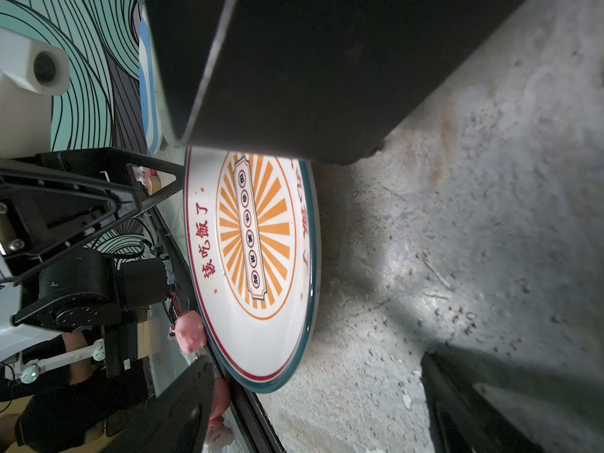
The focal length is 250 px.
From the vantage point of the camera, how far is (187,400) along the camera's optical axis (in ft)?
0.254

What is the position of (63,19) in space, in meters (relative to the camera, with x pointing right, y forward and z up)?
(-0.402, 0.453, 0.329)

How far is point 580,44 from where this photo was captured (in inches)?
2.20

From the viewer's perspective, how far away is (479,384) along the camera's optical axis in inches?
3.16

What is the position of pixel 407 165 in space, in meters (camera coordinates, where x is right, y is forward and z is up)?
(0.040, 0.094, 0.022)

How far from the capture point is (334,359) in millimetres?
136

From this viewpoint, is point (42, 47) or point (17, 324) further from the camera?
point (17, 324)

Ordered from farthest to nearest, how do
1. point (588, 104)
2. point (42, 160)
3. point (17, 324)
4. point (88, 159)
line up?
point (17, 324) → point (88, 159) → point (42, 160) → point (588, 104)

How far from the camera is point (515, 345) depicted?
0.236ft

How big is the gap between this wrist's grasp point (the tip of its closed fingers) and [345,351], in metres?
0.039

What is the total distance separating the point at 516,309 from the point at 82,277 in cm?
39.9

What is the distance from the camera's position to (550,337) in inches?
2.57

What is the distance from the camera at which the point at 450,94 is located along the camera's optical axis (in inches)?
3.13

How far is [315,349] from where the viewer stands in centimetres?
15.0

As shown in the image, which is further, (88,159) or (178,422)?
(88,159)

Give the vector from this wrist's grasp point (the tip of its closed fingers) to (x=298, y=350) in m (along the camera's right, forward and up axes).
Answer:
(-0.006, 0.025, -0.005)

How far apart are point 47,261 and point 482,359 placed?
22.8 centimetres

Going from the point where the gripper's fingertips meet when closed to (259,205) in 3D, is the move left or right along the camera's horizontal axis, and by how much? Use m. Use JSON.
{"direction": "left", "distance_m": 0.033}

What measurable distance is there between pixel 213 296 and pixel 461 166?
0.732 feet

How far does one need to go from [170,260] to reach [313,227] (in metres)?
0.348

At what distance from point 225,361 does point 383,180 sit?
7.09 inches

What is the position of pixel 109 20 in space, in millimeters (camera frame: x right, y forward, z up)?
(-349, 482, 352)

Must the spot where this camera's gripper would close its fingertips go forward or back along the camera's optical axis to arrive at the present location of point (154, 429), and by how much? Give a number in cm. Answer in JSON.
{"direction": "back", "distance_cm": 2.8}

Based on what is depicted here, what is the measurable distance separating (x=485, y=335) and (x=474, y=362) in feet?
0.034

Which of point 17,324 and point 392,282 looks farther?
point 17,324

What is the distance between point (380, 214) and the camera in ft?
0.345

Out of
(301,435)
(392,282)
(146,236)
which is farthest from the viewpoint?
(146,236)
